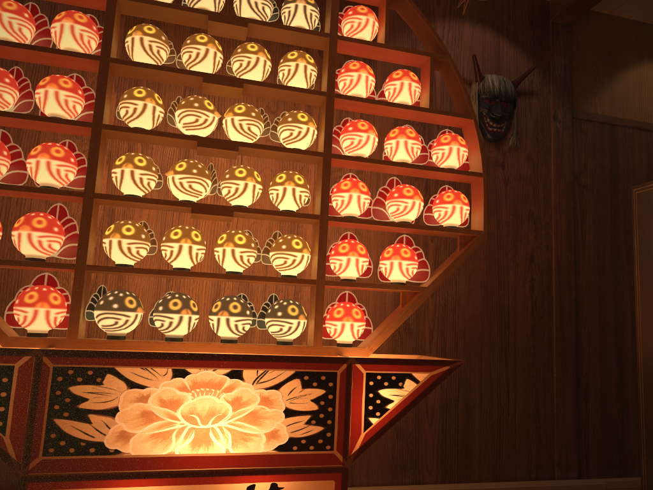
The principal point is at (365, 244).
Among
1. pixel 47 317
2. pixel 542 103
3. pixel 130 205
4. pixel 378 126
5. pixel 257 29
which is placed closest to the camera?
pixel 47 317

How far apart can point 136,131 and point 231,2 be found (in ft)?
3.61

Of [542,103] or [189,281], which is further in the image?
[542,103]

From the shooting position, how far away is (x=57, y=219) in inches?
67.9

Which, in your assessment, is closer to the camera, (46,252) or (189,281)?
(46,252)

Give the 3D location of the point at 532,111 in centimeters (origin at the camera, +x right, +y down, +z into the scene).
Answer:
(87, -70, 296)

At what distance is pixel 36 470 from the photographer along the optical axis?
147cm

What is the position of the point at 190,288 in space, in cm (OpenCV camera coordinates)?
(-73, 18, 236)

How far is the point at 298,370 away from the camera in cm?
169

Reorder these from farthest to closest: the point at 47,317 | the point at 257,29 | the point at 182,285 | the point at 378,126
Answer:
the point at 378,126, the point at 182,285, the point at 257,29, the point at 47,317

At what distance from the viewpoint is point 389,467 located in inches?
98.2

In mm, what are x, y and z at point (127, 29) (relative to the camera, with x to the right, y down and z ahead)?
(-1025, -927, 2427)

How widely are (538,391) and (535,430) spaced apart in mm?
186

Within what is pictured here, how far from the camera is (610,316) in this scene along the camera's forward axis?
115 inches

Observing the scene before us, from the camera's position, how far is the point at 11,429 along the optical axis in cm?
146

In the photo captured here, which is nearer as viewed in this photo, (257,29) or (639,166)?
(257,29)

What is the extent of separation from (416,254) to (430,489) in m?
1.11

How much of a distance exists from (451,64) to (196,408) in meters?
1.50

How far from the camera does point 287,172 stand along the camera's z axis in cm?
191

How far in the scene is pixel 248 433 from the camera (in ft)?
5.35

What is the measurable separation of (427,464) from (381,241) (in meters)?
1.03

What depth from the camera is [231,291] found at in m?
2.40

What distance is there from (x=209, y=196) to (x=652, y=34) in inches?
105
